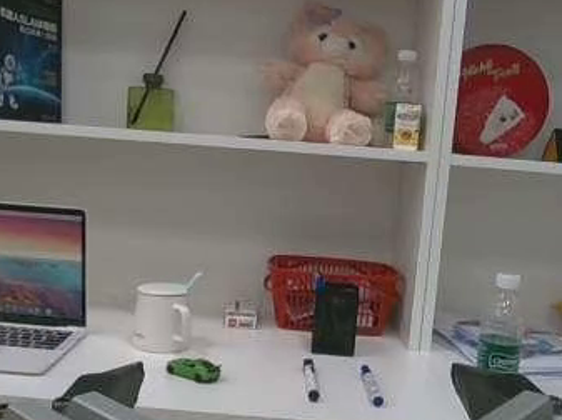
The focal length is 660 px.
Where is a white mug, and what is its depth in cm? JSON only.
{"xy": [162, 312], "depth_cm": 101.2}
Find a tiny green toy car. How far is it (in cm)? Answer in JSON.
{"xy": [199, 370], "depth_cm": 90.3}
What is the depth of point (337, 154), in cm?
109.8
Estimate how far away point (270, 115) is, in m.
1.15
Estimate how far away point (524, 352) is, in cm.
109.6
